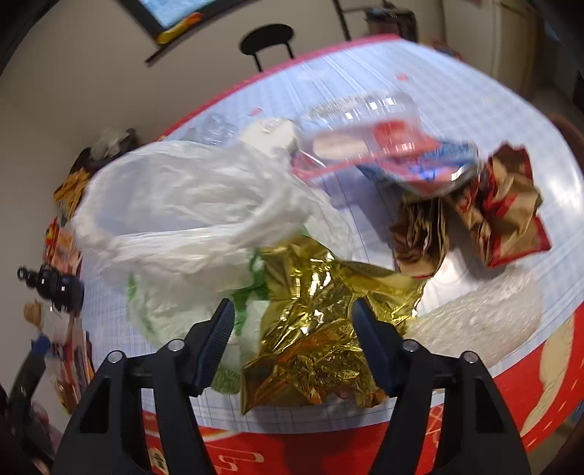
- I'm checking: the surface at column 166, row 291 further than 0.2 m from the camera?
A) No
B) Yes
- A)
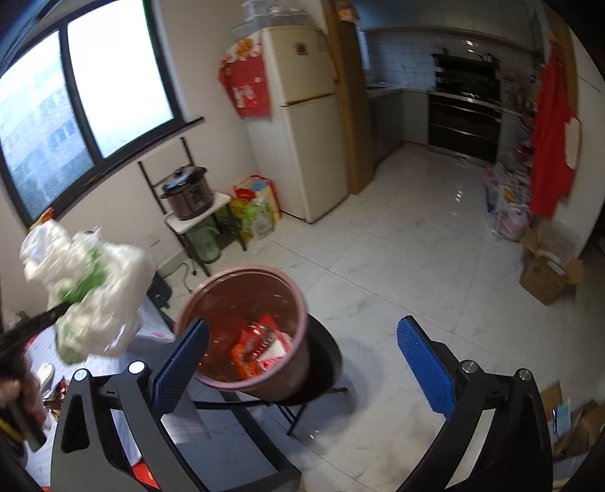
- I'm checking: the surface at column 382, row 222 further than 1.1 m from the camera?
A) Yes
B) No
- A)
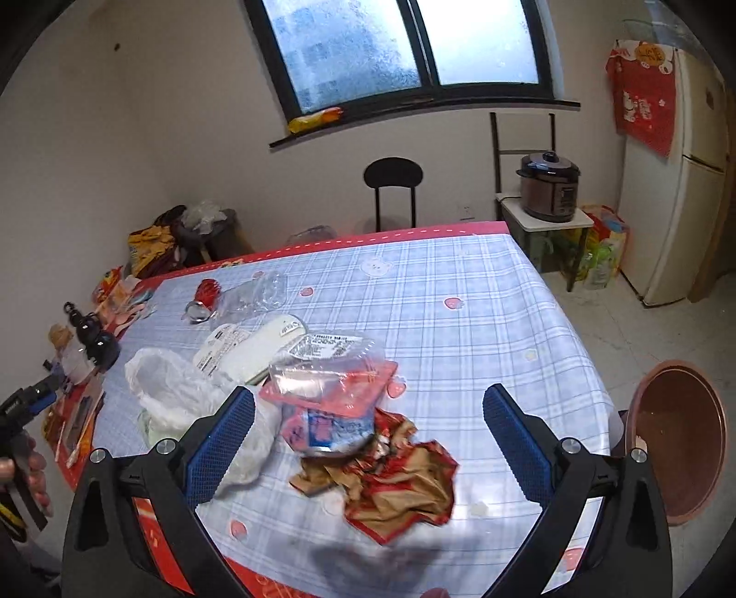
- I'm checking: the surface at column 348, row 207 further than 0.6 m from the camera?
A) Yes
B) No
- A)
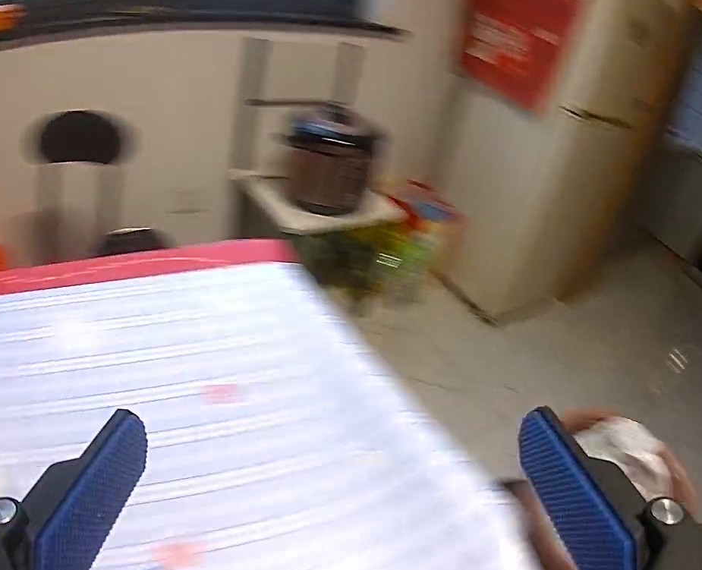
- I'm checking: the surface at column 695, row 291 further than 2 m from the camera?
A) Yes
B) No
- A)
